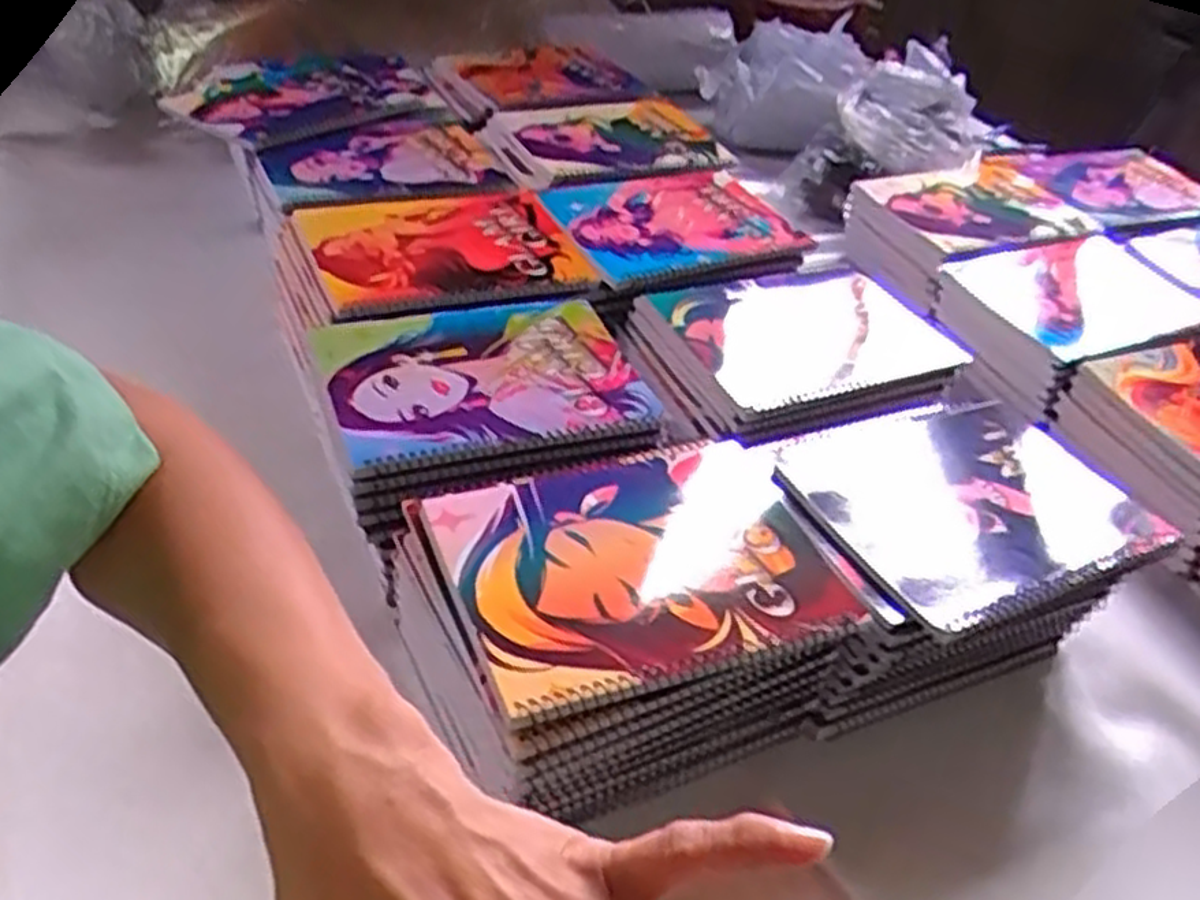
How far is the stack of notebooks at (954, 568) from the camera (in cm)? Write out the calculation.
Endpoints: (838, 653), (1182, 537)
True size ≈ 23.0 cm
Apparent size = √((1182 - 838)² + (653 - 537)²) = 363 px
Focal length ≈ 960 px
Distance from the camera = focal length · true size / apparent size = 960 · 23.0 / 363 = 60.8 cm
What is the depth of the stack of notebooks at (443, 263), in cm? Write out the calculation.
Endpoints: (295, 271), (574, 241)
True size ≈ 21.7 cm
Apparent size = √((574 - 295)² + (271 - 241)²) = 281 px
Distance from the camera = focal length · true size / apparent size = 960 · 21.7 / 281 = 74.1 cm
